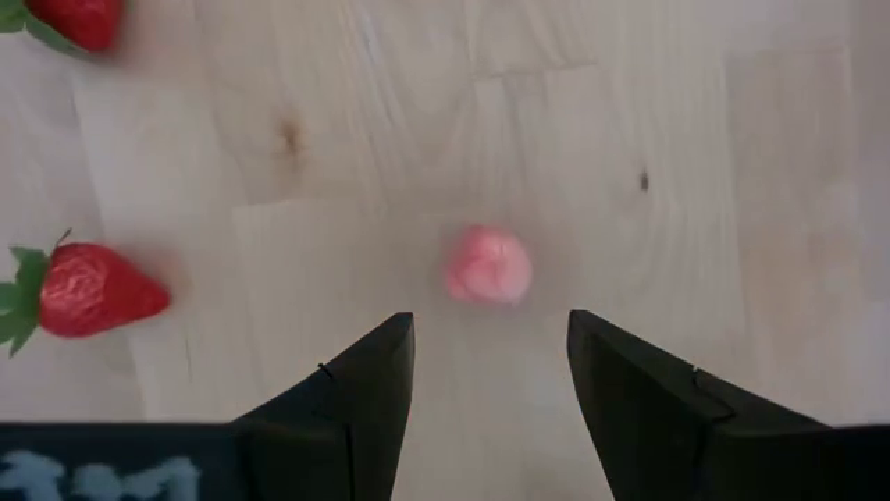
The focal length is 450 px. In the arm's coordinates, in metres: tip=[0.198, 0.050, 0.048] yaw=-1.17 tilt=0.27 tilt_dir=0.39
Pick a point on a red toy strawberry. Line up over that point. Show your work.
Red toy strawberry: pixel (78, 292)
Spot straight below the gripper: (477, 292)
Gap right in the picture ≈ -0.126 m
Gap up in the picture ≈ 0.003 m
Picture right, in the arm's axes = (cos(yaw), sin(yaw)) = (cos(-1.17), sin(-1.17)) = (0.390, -0.921)
Picture up, in the arm's axes = (-sin(yaw), cos(yaw)) = (0.921, 0.390)
Move = gap right × picture right + gap up × picture up = -0.126 × (0.390, -0.921) + 0.003 × (0.921, 0.390) = (-0.046, 0.117) m
Target = tip + move = (0.198, 0.050) + (-0.046, 0.117) = (0.152, 0.167) m
Length of the move = √((-0.046)² + 0.117²) = 0.126 m
Lined up already (within 0.02 m)? 0.126 ≥ 0.02, so no
